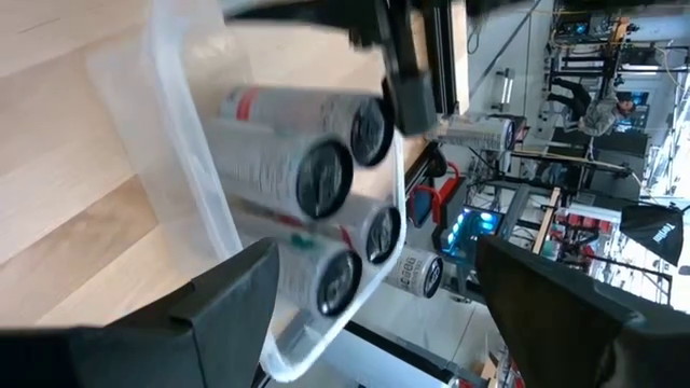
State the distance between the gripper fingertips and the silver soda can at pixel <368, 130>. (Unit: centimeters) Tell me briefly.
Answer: Approximately 15.7 centimeters.
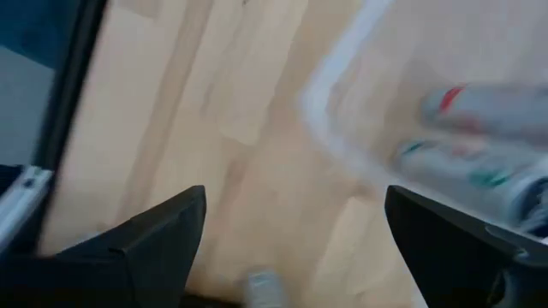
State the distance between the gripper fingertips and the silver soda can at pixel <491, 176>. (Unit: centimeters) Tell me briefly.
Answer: Approximately 22.4 centimeters.
